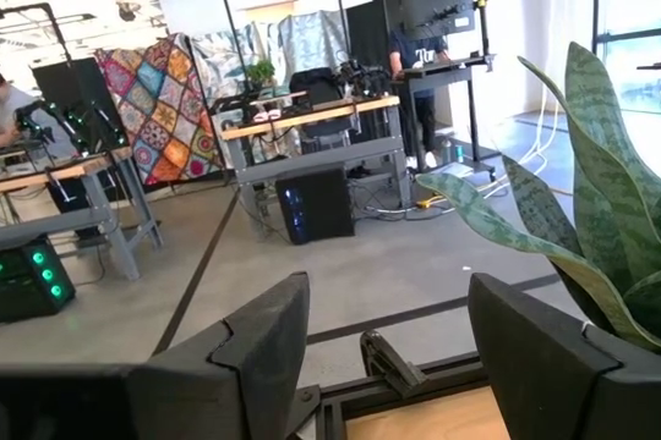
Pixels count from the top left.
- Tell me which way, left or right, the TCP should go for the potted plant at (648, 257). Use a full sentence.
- Measured against the claw, the potted plant at (648, 257) lies right.
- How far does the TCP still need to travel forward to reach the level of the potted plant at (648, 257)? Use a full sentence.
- The forward offset of the potted plant at (648, 257) from the gripper's fingertips along the tool axis is 5.4 centimetres.
